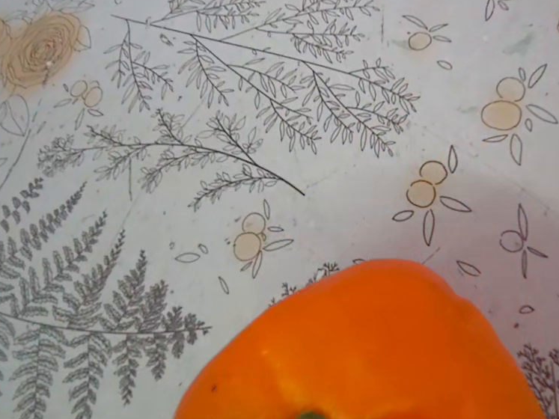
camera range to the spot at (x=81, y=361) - 0.184 metres
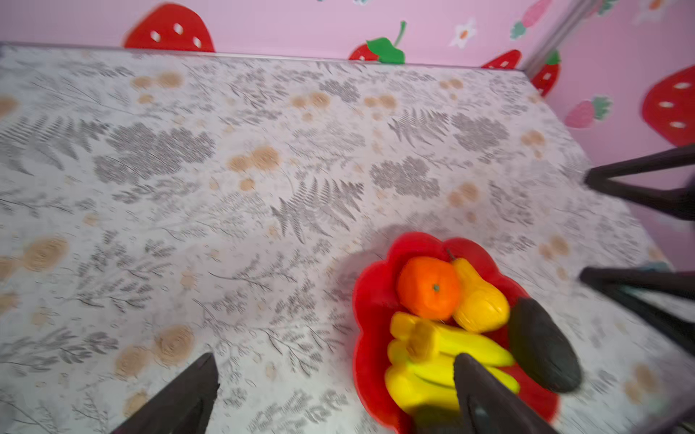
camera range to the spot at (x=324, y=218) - 0.358 metres
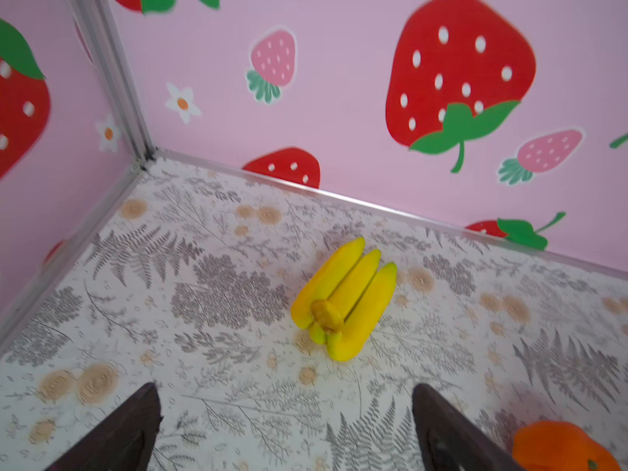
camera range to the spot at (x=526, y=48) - 0.318 metres
